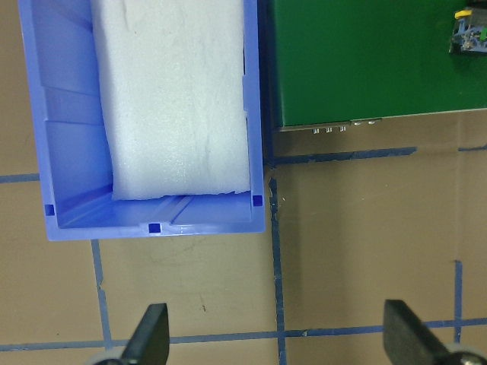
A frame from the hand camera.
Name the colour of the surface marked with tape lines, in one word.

Brown

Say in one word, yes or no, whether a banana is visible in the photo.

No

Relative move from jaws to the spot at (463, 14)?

20.4 cm right, 20.5 cm up, 21.8 cm forward

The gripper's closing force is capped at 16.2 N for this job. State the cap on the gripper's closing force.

16.2 N

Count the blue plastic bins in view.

one bin

